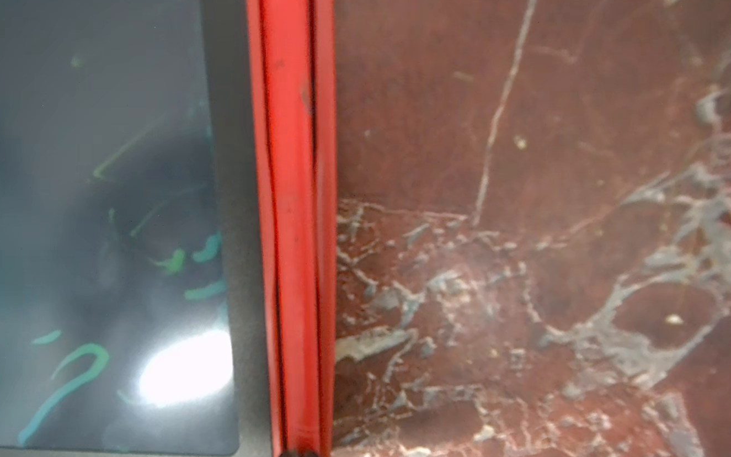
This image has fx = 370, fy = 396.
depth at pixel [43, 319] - 79 mm
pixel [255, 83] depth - 73 mm
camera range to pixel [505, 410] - 102 mm
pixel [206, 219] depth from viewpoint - 78 mm
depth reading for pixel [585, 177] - 89 mm
